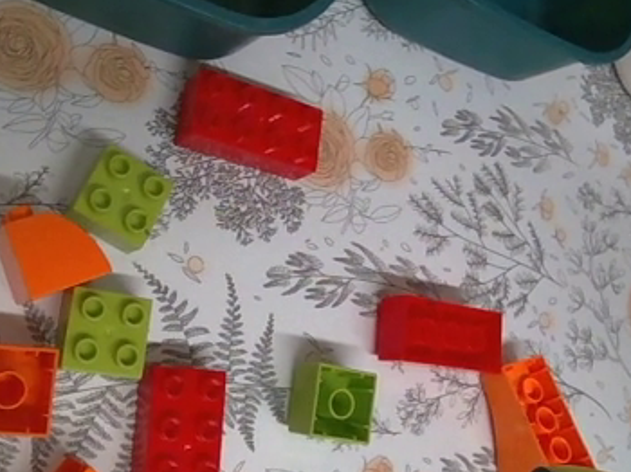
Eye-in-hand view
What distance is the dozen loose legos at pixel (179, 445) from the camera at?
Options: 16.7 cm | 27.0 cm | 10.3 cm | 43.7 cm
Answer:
27.0 cm
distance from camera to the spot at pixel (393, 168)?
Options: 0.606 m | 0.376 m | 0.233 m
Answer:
0.376 m
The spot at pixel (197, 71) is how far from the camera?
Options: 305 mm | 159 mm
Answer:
305 mm
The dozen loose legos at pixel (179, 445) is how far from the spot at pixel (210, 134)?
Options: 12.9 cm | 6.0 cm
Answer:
12.9 cm
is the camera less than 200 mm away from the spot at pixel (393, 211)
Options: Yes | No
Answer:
No
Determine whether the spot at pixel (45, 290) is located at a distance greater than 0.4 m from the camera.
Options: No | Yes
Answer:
No
